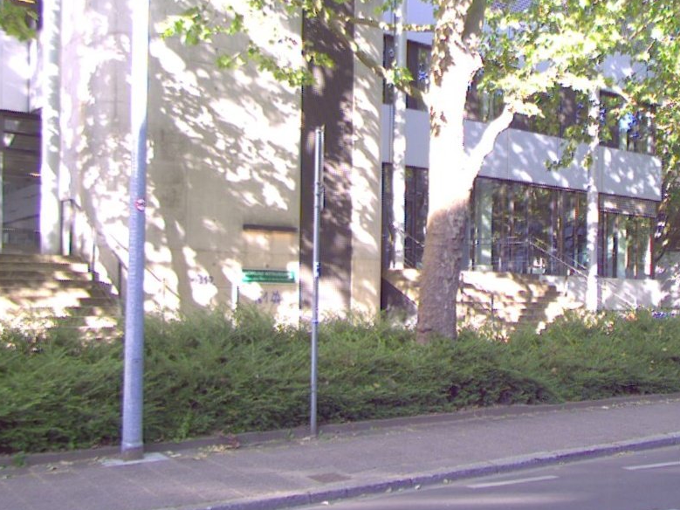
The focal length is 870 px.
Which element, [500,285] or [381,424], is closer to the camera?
[381,424]

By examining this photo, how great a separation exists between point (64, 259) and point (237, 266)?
129 inches

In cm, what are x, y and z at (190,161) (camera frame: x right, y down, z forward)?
(-287, -174, 1747)

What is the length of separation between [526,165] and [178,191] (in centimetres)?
1559

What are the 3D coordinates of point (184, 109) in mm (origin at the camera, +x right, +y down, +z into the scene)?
(-2970, -2702, 17468)

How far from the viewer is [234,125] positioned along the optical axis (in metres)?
18.0

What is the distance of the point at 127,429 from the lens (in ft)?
26.7

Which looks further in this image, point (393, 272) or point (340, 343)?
point (393, 272)

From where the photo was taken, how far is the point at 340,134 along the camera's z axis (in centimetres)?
1945

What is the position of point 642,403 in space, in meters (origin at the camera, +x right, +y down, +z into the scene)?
(4.39, 2.06, 12.13)

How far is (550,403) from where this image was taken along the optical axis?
37.8 ft

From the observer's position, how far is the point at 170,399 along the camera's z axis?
9100 millimetres

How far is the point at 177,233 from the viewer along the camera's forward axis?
17.3 m

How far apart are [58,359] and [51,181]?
894 centimetres

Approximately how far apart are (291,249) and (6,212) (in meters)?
8.07

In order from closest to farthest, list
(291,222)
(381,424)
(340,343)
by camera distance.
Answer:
1. (381,424)
2. (340,343)
3. (291,222)

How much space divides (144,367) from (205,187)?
8.57m

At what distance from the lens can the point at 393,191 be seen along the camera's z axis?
70.7ft

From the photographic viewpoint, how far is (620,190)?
32.3 meters

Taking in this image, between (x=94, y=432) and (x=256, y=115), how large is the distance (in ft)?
35.9

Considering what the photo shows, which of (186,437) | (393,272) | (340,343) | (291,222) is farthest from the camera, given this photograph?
(393,272)

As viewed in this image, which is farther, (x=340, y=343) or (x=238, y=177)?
(x=238, y=177)

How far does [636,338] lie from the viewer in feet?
46.2
